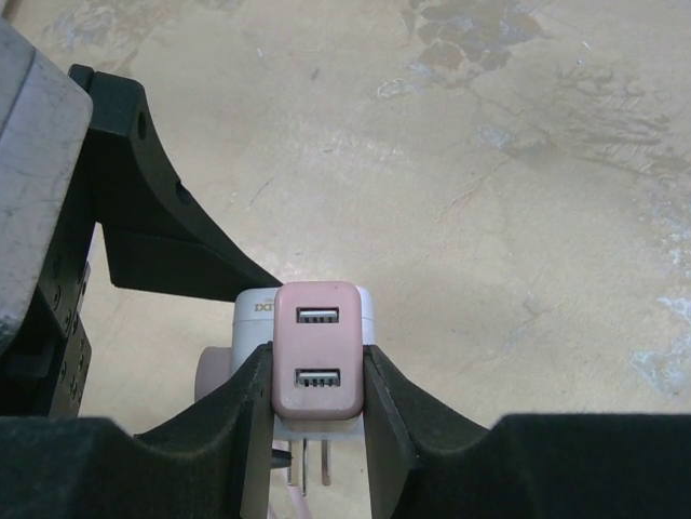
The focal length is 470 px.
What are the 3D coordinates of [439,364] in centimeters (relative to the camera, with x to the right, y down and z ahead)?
(6.0, 6.7, 30.2)

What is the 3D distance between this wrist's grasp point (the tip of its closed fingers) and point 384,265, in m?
0.178

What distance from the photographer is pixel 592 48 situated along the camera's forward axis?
310 millimetres

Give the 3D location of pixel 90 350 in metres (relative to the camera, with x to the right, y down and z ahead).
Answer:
(-0.094, 0.034, 0.168)

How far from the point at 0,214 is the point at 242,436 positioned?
4.8 centimetres

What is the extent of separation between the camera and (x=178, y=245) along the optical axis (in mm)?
163

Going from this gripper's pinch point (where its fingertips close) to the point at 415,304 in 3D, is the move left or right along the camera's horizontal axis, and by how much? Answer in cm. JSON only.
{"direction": "right", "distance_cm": 5.4}

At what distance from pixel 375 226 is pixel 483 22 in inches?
6.33

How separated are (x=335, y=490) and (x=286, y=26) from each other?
343 millimetres

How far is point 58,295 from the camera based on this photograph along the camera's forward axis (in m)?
0.119

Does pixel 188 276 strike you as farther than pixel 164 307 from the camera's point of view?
No

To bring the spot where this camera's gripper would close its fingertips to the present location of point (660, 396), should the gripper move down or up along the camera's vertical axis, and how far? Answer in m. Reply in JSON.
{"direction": "down", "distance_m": 0.050}

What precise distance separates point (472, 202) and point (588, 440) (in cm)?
29.2

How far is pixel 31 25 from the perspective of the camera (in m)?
0.437

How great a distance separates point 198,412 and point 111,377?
12.64 inches

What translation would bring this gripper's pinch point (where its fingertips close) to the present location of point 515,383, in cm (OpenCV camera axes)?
(11.2, 4.8, 14.2)

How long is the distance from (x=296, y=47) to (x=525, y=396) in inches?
11.72

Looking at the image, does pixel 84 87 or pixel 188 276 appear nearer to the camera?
pixel 84 87

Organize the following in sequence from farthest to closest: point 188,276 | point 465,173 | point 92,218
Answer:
point 465,173 → point 188,276 → point 92,218

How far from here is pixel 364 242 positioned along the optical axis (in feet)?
1.070

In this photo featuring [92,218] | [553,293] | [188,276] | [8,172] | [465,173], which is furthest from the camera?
[465,173]

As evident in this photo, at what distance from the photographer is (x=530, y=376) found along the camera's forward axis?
0.946 ft

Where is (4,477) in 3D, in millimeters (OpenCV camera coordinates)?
(-23, 14, 30)

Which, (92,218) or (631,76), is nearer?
(92,218)

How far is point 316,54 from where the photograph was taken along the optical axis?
35.8 centimetres

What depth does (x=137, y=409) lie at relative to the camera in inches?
13.70

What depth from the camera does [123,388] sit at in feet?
1.159
